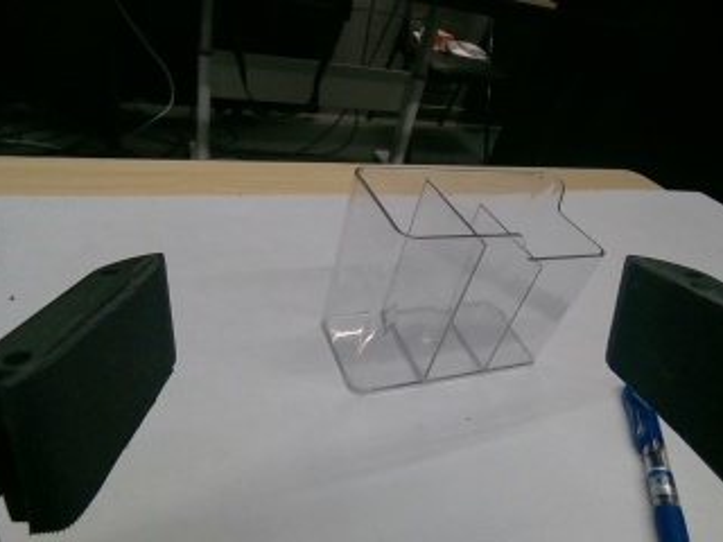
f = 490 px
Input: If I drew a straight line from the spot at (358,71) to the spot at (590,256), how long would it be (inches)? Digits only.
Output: 63
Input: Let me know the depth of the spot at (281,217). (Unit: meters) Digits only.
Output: 0.38
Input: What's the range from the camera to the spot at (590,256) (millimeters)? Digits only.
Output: 256
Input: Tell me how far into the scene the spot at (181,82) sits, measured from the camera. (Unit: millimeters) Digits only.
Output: 1613
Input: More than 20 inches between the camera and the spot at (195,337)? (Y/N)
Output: N
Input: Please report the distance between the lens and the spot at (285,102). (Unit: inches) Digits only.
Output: 66
